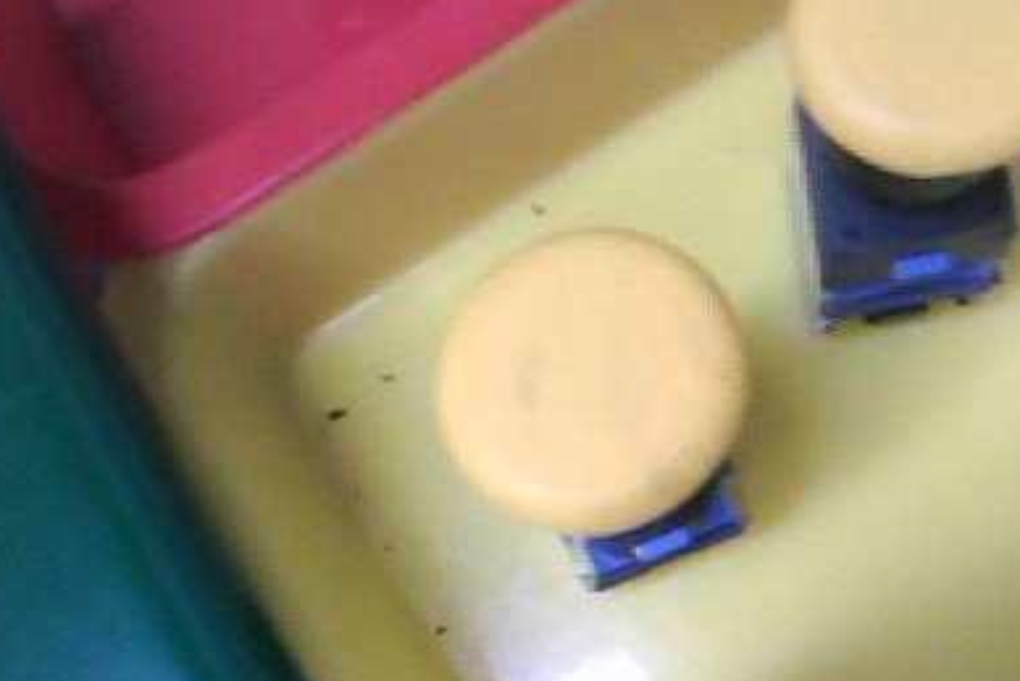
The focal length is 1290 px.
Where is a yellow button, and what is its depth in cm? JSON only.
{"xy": [590, 382], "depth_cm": 15.6}
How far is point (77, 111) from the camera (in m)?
0.24
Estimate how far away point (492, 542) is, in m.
0.23
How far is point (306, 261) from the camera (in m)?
0.23
